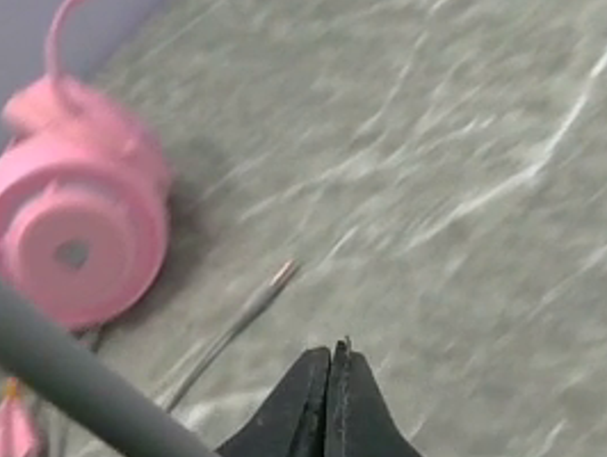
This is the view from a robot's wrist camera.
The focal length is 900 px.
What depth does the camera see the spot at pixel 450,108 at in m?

0.482 m.

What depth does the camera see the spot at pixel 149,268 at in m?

0.497 m.

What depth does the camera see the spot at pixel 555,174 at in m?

0.407 m.

